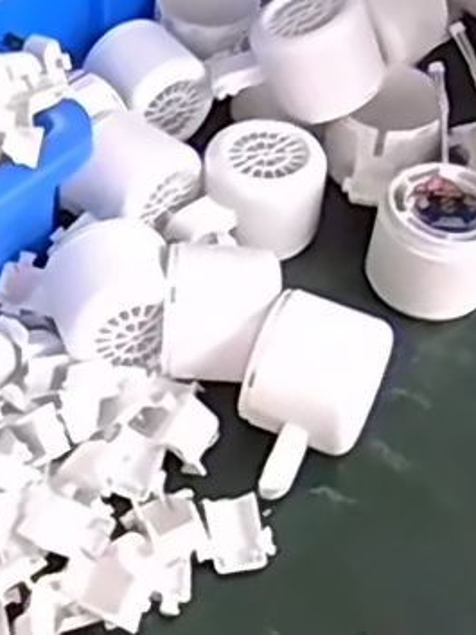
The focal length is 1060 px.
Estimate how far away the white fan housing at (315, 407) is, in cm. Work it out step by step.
Edges: (338, 303), (265, 500)
Physical size ≈ 8.6 cm
Size in the image = √((338 - 265)² + (500 - 303)²) = 210 px
Distance = focal length × physical size / size in the image = 1060 × 8.6 / 210 = 43.4 cm
